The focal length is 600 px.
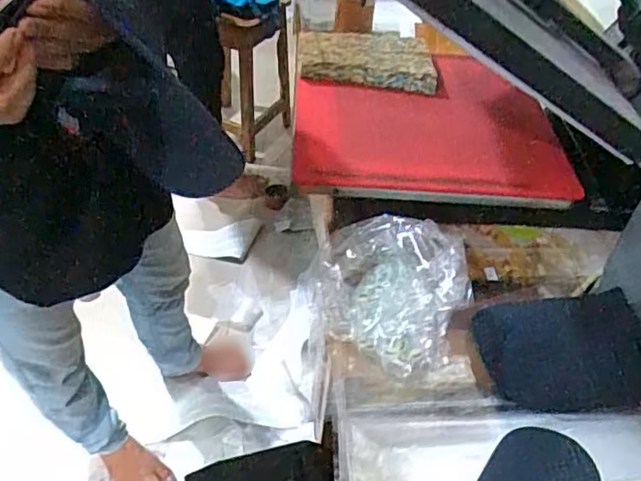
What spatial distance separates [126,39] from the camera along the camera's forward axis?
1.720 ft

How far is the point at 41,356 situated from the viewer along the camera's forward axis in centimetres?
94.9

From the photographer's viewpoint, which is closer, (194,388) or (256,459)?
(256,459)

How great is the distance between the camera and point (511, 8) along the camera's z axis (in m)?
0.738

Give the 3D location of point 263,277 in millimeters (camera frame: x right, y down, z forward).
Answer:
(-166, 108, 1743)

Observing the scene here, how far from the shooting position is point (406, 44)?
944 mm

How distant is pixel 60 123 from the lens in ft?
2.076

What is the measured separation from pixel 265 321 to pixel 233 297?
0.129 m

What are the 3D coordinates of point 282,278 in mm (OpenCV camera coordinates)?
(-109, 111, 1752)

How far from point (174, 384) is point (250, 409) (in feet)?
0.684

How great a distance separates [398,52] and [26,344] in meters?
0.709

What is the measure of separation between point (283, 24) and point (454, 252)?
4.419 feet

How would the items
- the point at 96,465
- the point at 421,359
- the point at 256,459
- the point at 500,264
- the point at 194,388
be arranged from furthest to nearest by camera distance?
the point at 194,388 → the point at 96,465 → the point at 256,459 → the point at 500,264 → the point at 421,359

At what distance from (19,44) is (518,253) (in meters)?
0.642

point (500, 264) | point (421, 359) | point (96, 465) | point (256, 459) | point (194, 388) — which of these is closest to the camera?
point (421, 359)

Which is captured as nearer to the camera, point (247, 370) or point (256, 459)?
point (256, 459)

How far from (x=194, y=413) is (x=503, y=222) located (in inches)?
34.54

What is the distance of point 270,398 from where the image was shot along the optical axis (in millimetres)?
1404

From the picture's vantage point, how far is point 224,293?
169.9 centimetres

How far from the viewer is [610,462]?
1.931 ft

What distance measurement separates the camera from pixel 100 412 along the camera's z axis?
1.227 m

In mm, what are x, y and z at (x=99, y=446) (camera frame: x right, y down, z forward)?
(-454, 423, 1250)

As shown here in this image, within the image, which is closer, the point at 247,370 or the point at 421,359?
the point at 421,359
